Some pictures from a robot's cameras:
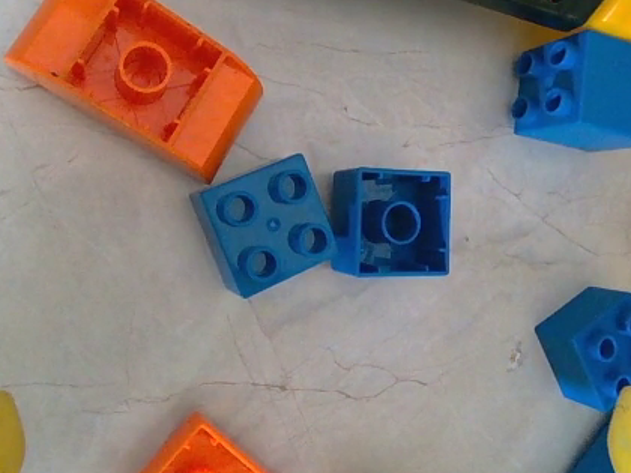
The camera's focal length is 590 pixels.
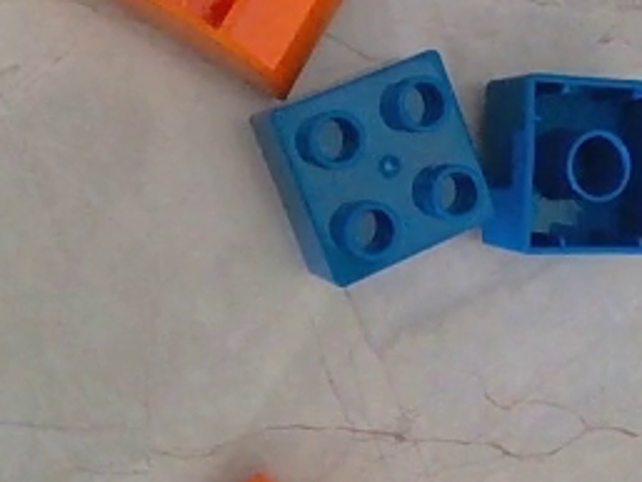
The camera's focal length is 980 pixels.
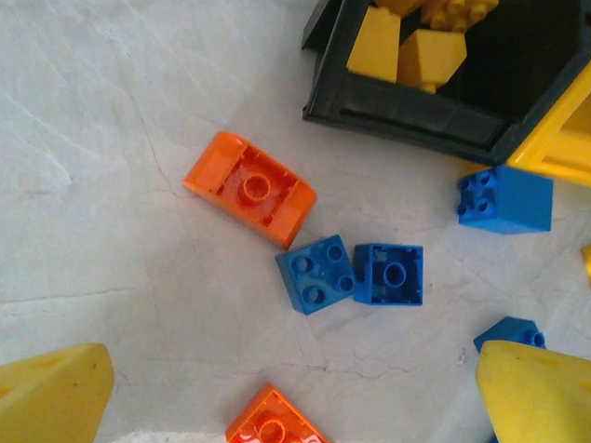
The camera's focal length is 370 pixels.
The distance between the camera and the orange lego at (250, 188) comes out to 177 millimetres.
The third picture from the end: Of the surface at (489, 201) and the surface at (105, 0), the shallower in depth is the surface at (105, 0).
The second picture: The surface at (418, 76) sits 164 millimetres from the camera.
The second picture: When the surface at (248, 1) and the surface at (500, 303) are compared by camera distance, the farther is the surface at (500, 303).
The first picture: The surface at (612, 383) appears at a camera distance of 206 millimetres.
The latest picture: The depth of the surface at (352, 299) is 205 millimetres.
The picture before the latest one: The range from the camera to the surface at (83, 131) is 171 millimetres.
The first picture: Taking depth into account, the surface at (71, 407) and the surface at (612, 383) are 175 millimetres apart.
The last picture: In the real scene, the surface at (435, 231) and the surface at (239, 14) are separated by 170 millimetres, point to point.
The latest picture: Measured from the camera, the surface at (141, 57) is 186 millimetres away.
